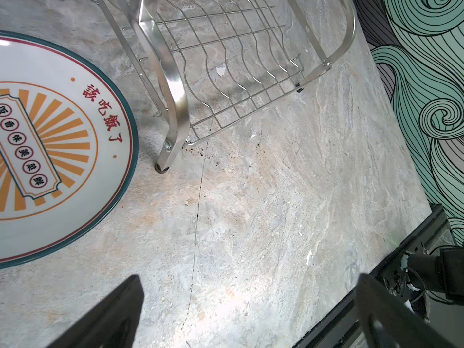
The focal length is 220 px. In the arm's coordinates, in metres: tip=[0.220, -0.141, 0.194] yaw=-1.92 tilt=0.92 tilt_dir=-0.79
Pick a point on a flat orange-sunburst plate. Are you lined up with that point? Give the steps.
Flat orange-sunburst plate: pixel (24, 152)
Going straight down, the gripper lands at: (164, 258)
Gap right in the image ≈ -0.139 m
Gap up in the image ≈ 0.093 m
Image right, in the arm's axes = (cos(yaw), sin(yaw)) = (cos(-1.92), sin(-1.92)) = (-0.342, -0.940)
Image up, in the arm's axes = (-sin(yaw), cos(yaw)) = (0.940, -0.342)
Move = gap right · image right + gap up · image up = -0.139 · (-0.342, -0.940) + 0.093 · (0.940, -0.342) = (0.135, 0.099) m
Goal = tip + move = (0.220, -0.141) + (0.135, 0.099) = (0.355, -0.042) m
Length of the move = √(0.135² + 0.099²) = 0.167 m
Lined up (within 0.02 m)? 0.167 ≥ 0.02, so no
